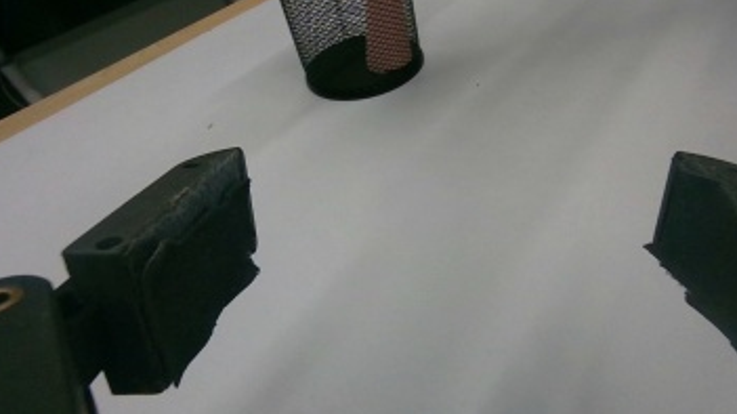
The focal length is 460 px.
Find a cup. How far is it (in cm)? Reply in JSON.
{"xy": [347, 17], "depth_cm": 26.7}
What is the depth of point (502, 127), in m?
0.246
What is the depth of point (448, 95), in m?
0.278
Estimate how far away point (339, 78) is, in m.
0.290
